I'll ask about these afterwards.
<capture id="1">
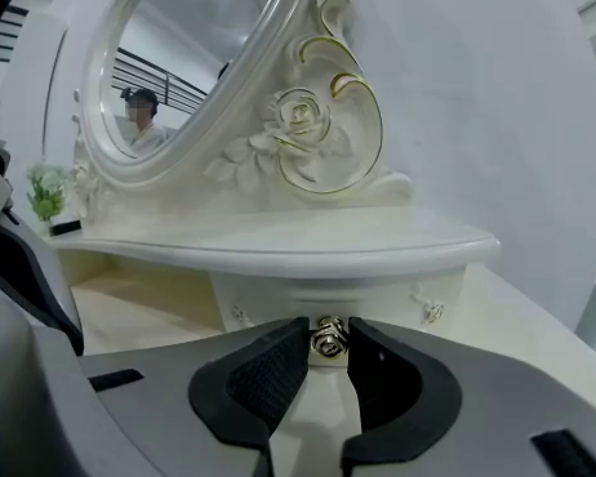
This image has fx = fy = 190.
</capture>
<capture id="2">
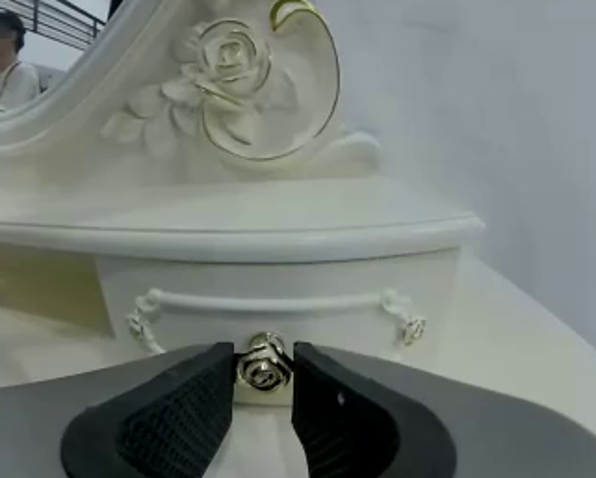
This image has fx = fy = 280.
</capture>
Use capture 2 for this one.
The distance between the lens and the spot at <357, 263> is 111 mm.
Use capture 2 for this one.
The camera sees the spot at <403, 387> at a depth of 76 mm.
